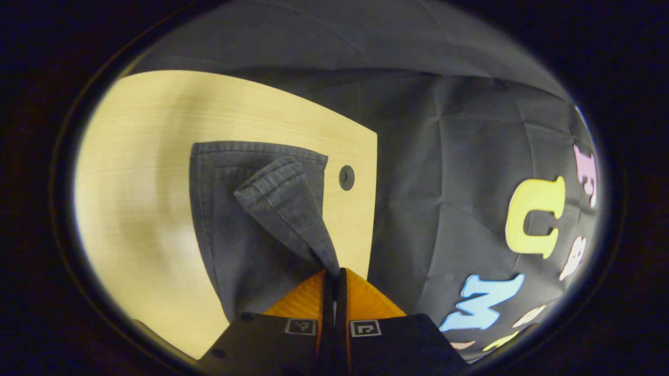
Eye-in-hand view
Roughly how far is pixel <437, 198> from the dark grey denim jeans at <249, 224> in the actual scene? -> 60.5 centimetres
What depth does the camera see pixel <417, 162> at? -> 64.1 centimetres
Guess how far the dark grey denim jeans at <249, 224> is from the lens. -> 20.9 centimetres
